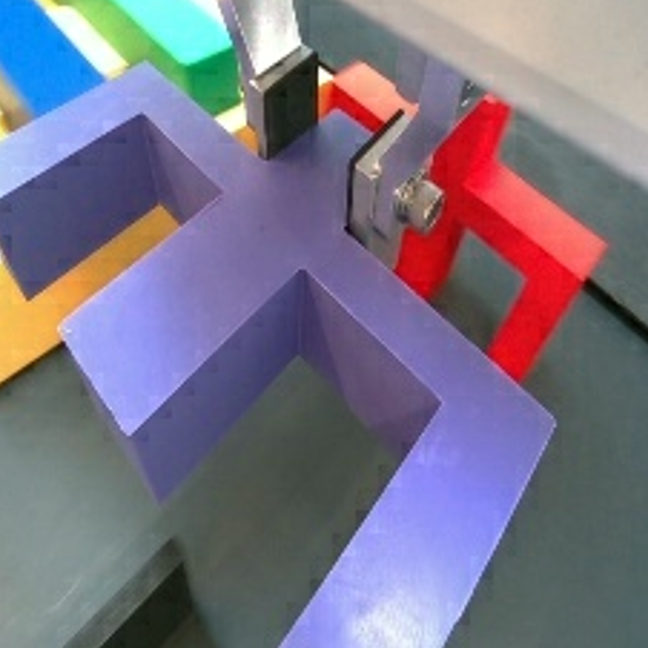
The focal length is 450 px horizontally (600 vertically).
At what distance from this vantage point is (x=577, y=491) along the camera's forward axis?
22.7cm

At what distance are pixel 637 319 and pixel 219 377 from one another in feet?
0.936

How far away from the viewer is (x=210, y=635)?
0.558 feet

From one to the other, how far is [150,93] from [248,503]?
13.2cm

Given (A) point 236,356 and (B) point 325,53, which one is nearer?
(A) point 236,356

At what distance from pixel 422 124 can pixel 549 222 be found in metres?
0.130

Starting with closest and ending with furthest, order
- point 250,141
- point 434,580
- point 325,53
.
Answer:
1. point 434,580
2. point 250,141
3. point 325,53

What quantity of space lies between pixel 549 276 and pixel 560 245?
0.012 metres

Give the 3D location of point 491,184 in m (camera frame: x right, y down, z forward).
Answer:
(0.084, -0.052, 0.228)

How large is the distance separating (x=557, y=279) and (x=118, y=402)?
19.2cm

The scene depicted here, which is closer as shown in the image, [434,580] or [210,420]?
[434,580]

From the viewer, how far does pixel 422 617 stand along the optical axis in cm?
8.4

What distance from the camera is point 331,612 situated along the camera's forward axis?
8.3 centimetres

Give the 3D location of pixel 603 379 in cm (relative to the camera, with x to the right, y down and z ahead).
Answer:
(16.3, 2.4, 26.7)

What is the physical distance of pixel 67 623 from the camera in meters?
0.164

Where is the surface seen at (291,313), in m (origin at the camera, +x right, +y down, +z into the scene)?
(-0.010, -0.002, 0.128)

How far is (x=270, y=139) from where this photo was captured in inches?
5.52

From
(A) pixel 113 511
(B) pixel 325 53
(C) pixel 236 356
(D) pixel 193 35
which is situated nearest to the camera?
(C) pixel 236 356

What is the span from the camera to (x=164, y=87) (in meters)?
0.158

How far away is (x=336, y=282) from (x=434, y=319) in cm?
2.6

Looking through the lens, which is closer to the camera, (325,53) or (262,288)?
(262,288)

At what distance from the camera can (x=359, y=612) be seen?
8.3 centimetres

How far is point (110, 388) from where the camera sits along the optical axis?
0.100 metres
